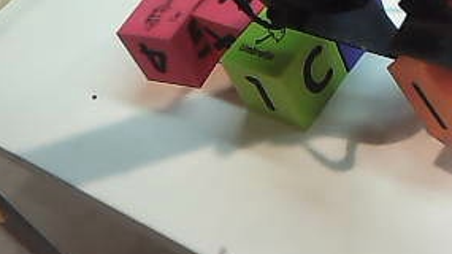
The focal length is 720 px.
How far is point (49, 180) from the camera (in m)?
0.50
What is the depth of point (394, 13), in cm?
50.1
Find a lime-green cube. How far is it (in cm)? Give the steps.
Pixel: (287, 72)
Opposite edges: (227, 50), (334, 91)
Apparent size = √((334 - 227)² + (91 - 50)²) = 115 px
True size ≈ 7.2 cm
Distance from the camera = focal length · true size / apparent size = 720 · 7.2 / 115 = 45.1 cm
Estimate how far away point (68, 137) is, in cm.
51.5
